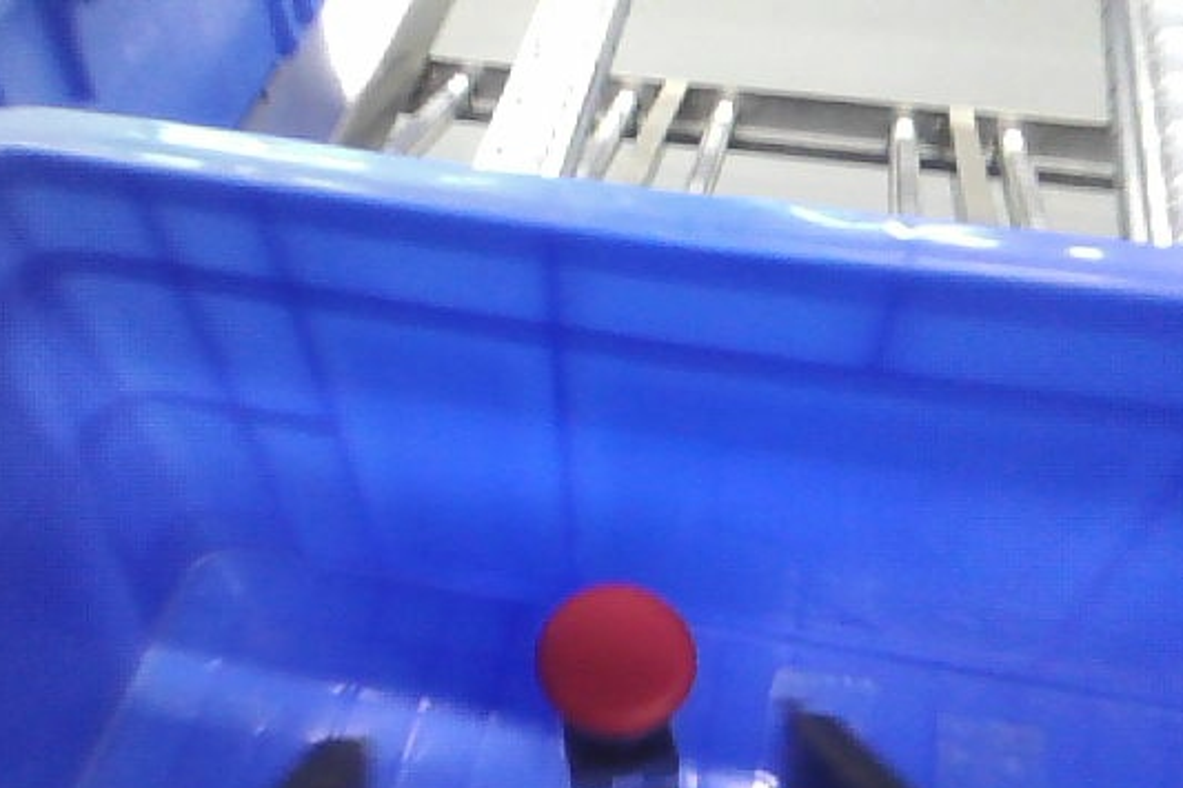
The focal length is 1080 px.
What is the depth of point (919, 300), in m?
0.207
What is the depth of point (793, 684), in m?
0.315
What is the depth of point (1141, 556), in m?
0.252
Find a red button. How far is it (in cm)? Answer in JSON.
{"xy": [615, 655], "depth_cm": 24.6}
